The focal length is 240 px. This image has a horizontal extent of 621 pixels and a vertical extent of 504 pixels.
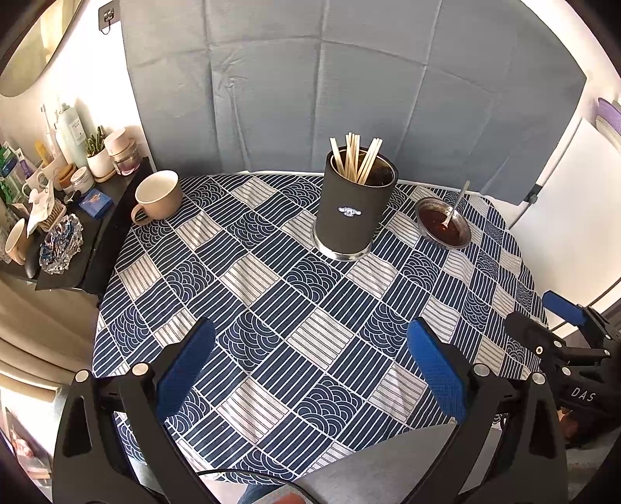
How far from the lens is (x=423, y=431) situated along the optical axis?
242 mm

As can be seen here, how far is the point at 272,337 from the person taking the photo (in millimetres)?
327

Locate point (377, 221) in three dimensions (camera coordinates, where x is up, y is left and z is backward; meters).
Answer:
(0.046, -0.103, -0.351)

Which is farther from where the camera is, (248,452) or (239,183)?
(239,183)

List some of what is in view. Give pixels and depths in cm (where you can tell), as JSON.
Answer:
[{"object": "navy-and-white patchwork tablecloth", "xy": [271, 310], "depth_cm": 35.2}, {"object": "black shelf", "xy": [97, 236]}, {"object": "beige ceramic mug", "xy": [156, 201], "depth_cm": 36.9}]

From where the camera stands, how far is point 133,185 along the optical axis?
0.41 meters

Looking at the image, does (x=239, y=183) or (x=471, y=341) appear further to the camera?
(x=239, y=183)

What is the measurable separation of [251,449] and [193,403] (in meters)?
0.10

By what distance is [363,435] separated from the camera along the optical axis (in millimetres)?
251

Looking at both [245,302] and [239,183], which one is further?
[239,183]

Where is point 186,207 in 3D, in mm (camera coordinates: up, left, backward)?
(95, 260, -451)

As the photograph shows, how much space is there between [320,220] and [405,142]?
0.928ft

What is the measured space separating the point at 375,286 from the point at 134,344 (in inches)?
16.25

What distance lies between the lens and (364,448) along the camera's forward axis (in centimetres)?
23.9

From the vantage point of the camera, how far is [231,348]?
1.015 ft

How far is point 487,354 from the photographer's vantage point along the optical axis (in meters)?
0.33

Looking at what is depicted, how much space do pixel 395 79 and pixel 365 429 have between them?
0.58m

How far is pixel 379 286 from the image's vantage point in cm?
39.1
